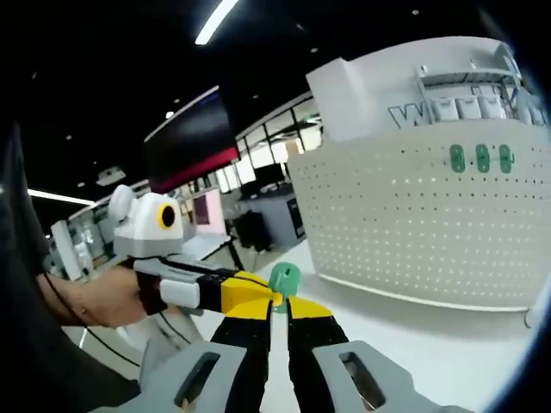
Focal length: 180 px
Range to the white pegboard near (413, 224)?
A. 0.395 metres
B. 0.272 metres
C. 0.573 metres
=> B. 0.272 metres
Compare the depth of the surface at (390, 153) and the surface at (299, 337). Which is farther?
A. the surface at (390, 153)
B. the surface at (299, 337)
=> A. the surface at (390, 153)
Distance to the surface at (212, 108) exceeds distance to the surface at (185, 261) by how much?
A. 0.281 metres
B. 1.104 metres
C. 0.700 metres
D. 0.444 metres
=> D. 0.444 metres
